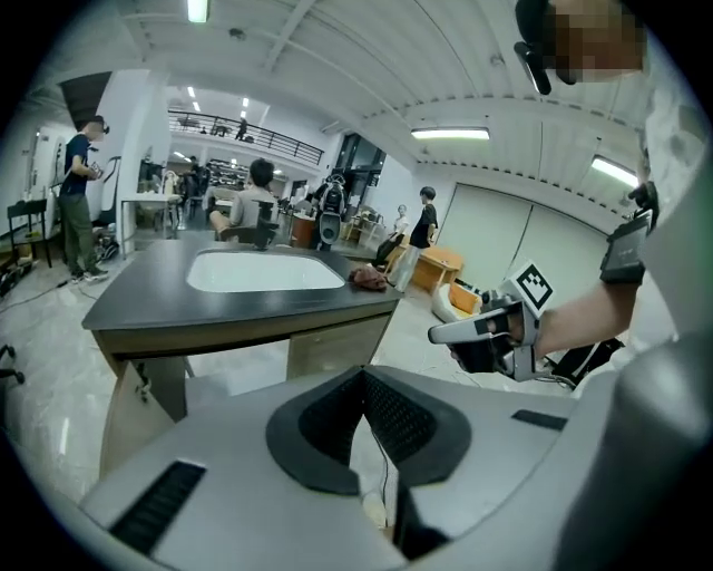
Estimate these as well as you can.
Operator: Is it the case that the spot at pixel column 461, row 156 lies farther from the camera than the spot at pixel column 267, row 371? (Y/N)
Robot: Y.
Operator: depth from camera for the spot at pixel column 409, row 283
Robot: Around 3.59 m.
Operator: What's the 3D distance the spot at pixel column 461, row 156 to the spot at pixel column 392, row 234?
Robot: Around 2.25 m.
